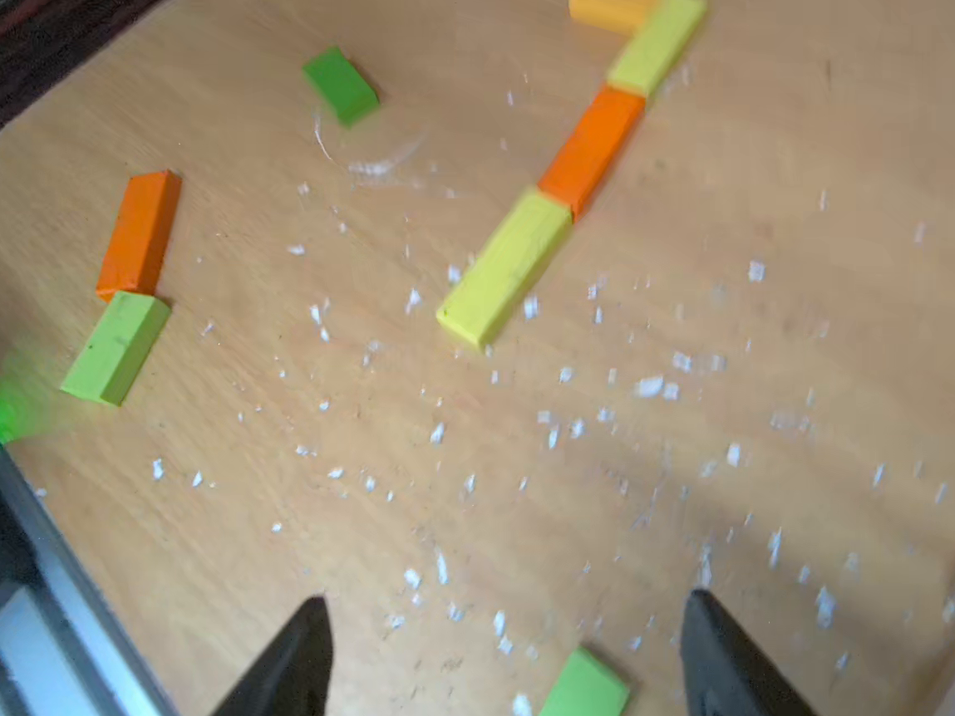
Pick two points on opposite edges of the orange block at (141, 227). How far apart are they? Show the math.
Real size ~ 8.2 cm
Endpoints: (125, 289), (157, 172)
Size in the image = sqrt((157 - 125)**2 + (289 - 172)**2) = 121 px
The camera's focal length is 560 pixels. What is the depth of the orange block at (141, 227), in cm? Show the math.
Depth = focal length * real size / size in the image = 560 * 8.2 / 121 = 38.0 cm
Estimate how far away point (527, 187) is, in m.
0.338
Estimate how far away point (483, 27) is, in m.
0.413
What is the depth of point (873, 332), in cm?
26.3
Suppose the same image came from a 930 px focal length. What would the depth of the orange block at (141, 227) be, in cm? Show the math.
Depth = focal length * real size / size in the image = 930 * 8.2 / 121 = 63.0 cm
